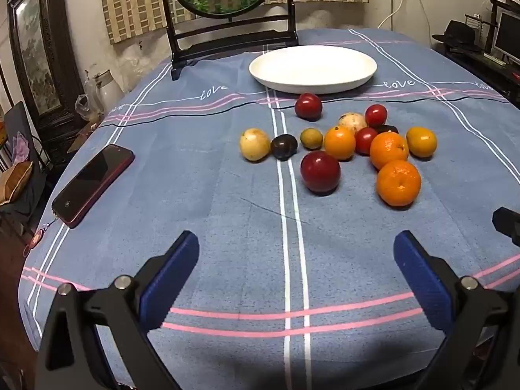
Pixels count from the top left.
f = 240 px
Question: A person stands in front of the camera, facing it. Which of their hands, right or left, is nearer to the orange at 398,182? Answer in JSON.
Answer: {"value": "left"}

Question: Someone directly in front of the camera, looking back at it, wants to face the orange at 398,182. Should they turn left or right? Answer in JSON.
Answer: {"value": "left"}

